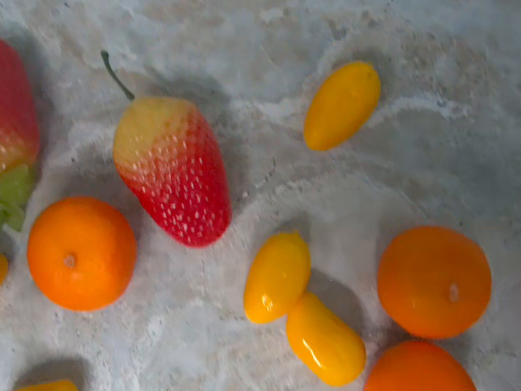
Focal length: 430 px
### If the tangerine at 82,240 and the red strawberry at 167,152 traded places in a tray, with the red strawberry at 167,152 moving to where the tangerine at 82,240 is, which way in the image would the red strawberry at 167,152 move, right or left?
left

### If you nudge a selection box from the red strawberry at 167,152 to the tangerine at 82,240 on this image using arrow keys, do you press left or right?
left

